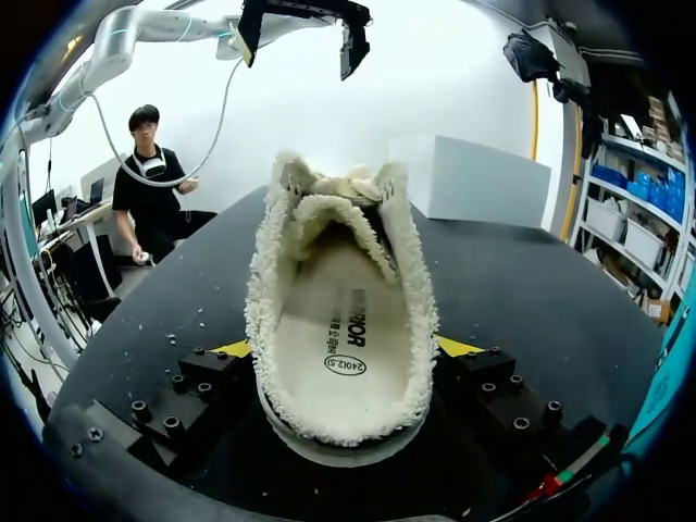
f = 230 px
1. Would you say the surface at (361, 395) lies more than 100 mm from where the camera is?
no
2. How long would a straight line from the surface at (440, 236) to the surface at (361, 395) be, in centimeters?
26.4 cm
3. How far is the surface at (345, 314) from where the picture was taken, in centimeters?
12.0 cm
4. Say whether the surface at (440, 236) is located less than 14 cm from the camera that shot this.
no
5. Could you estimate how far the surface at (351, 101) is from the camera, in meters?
1.162 m
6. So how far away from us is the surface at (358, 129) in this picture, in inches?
49.8 in
